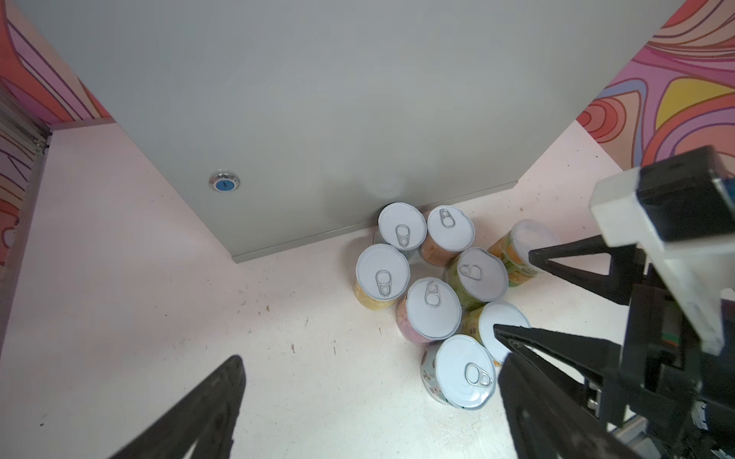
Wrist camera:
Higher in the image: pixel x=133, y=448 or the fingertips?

The fingertips

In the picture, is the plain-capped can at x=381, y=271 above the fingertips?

Yes

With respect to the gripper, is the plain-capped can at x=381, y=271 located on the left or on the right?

Right

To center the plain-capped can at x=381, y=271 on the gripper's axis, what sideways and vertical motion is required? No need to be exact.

2 centimeters to the right, 12 centimeters down

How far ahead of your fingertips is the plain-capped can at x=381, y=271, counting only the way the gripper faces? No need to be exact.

23 centimeters

